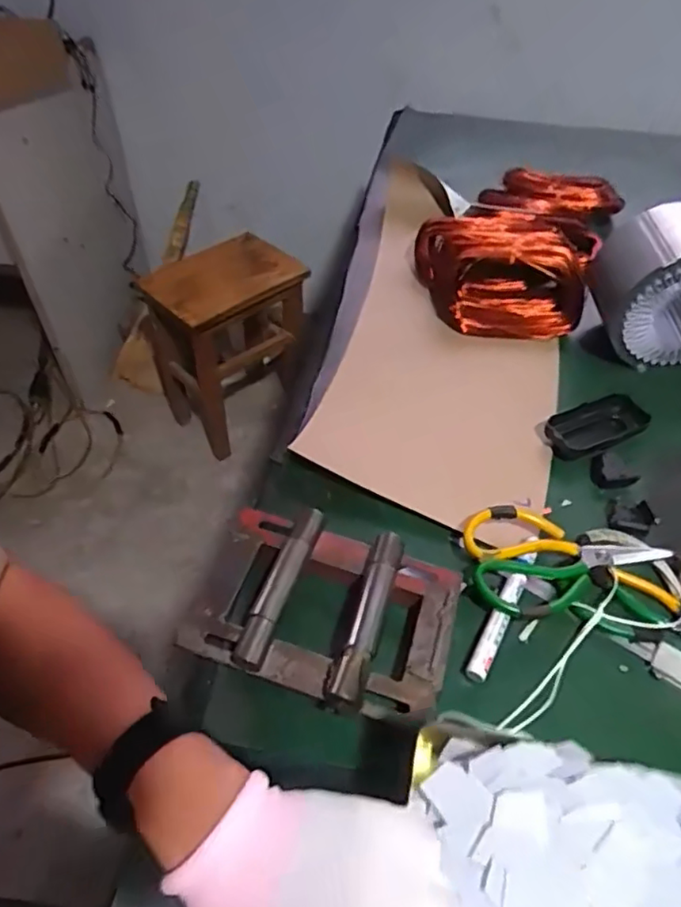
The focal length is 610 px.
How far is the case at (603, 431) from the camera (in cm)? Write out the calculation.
Opposite edges: (553, 453), (650, 415)
Real size across the view ~ 11.1 cm
Apparent size = sqrt((650 - 553)**2 + (453 - 415)**2) = 104 px
Depth = focal length * real size / apparent size = 610 * 11.1 / 104 = 65.1 cm
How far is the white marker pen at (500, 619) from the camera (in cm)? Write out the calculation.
Opposite edges: (525, 555), (472, 681)
Real size across the view ~ 11.2 cm
Apparent size = sqrt((525 - 472)**2 + (681 - 555)**2) = 137 px
Depth = focal length * real size / apparent size = 610 * 11.2 / 137 = 49.9 cm
